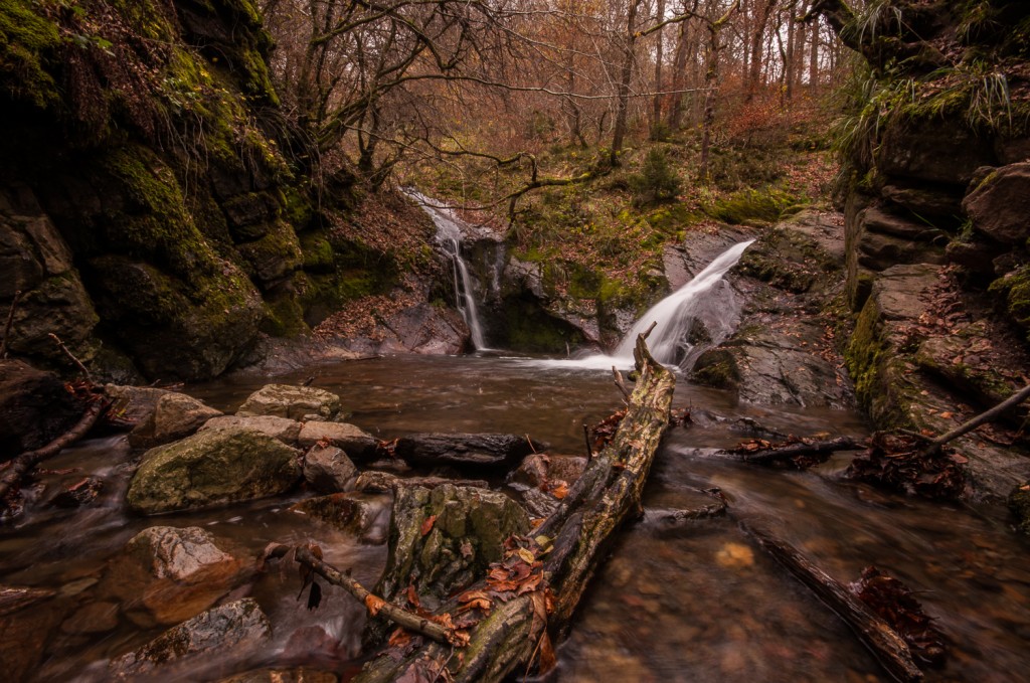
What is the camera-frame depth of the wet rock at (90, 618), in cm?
220.9
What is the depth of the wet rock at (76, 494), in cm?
322.9
